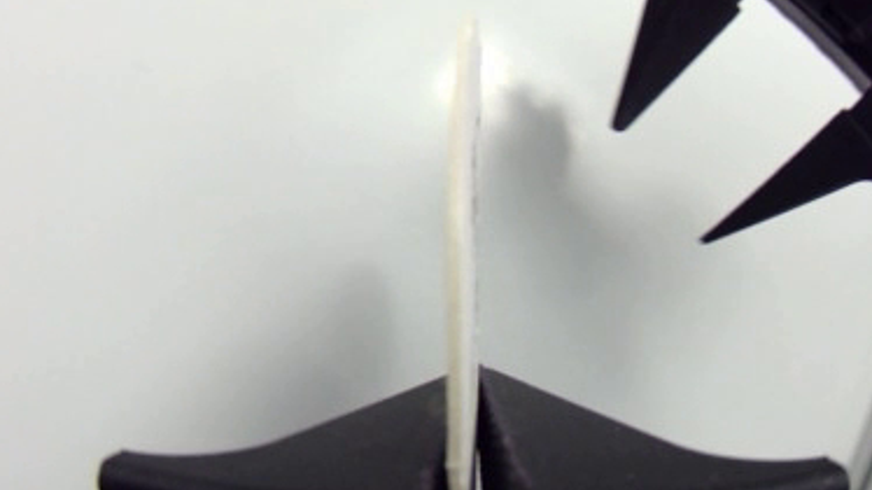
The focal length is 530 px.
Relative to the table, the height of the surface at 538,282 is 0.0in.
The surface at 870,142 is 4.8in above the table.
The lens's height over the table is 7.9in.
